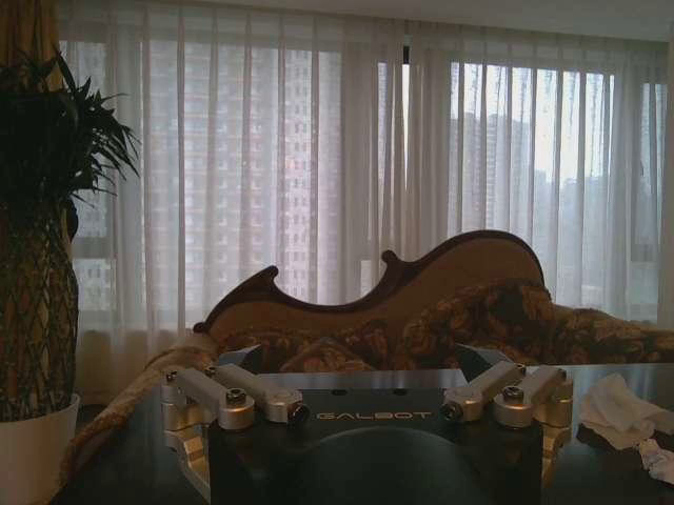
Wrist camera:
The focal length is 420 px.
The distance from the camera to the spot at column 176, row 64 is 234 centimeters.
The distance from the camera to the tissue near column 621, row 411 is 49 centimeters.
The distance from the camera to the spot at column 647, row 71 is 278 centimeters.
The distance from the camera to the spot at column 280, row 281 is 245 centimeters.
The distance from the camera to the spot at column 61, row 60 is 161 centimeters.
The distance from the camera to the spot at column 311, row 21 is 243 centimeters.
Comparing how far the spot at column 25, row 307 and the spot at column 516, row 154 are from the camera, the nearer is the spot at column 25, row 307.
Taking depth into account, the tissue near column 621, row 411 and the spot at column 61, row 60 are 205 centimeters apart.
